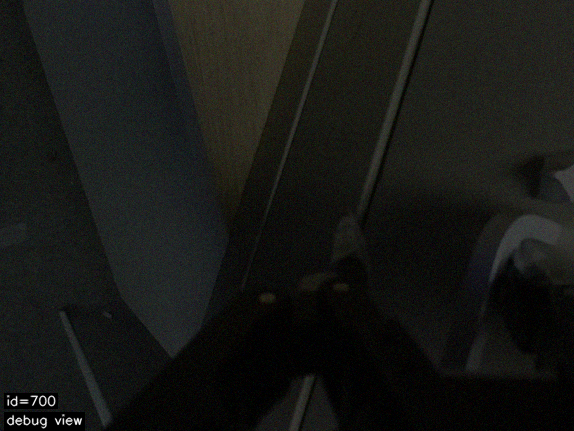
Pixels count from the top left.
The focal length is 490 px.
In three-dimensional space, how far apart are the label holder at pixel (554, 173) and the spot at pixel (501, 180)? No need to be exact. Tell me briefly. Just about 0.03 m.
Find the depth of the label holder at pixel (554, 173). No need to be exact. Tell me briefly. Depth: 0.17 m.
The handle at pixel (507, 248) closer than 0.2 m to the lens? yep
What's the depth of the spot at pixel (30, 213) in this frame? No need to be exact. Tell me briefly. Approximately 1.14 m.
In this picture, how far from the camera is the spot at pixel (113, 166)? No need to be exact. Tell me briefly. Close to 0.73 m.
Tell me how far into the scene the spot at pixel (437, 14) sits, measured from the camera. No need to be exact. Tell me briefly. 0.25 m, roughly.
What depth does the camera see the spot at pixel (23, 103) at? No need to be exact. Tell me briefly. About 1.09 m.
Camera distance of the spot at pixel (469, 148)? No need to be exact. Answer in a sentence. It's roughly 0.22 m from the lens.
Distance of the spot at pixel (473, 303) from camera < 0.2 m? yep
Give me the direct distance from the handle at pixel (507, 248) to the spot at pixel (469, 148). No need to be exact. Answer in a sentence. I get 0.08 m.
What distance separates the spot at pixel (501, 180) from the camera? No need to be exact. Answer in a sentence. It's 0.20 m away.
